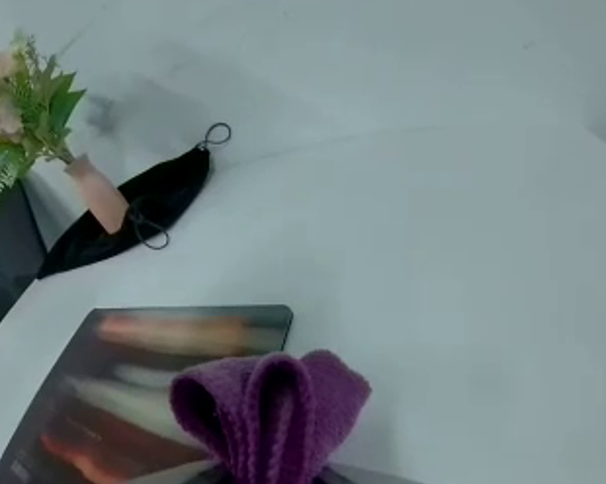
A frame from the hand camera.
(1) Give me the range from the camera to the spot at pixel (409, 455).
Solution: 4.1 in.
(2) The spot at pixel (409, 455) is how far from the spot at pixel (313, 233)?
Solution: 7.4 in.
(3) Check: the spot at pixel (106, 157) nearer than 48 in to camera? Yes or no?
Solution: Yes.
